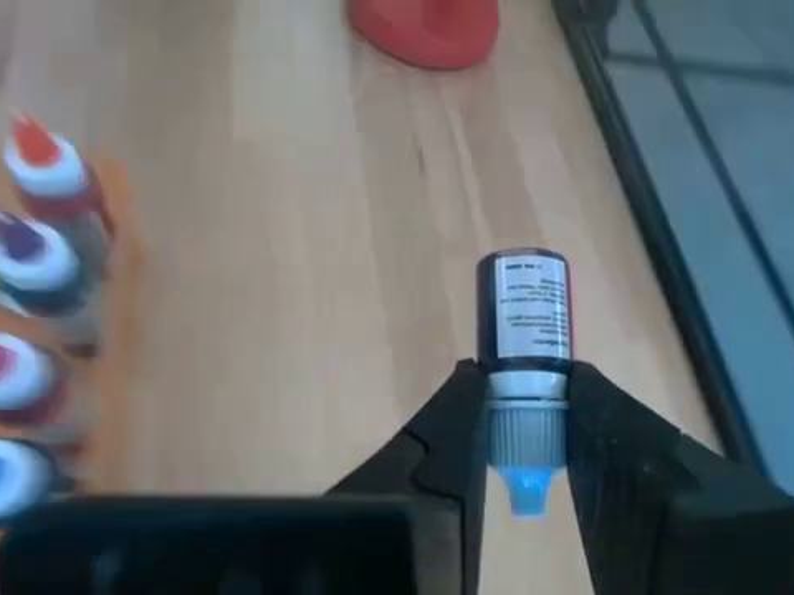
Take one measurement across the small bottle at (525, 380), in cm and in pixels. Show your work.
Physical size ≈ 5.1 cm
Edge pixels: (525, 248), (525, 516)
Size in the image = 516 - 248 = 268 px
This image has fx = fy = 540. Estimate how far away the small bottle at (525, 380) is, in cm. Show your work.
Depth = focal length * physical size / size in the image = 540 * 5.1 / 268 = 10.3 cm
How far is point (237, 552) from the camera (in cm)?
3.5
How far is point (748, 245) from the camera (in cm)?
184.1
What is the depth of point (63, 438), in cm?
24.2
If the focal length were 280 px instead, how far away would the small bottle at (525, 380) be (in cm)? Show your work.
Depth = focal length * physical size / size in the image = 280 * 5.1 / 268 = 5.3 cm
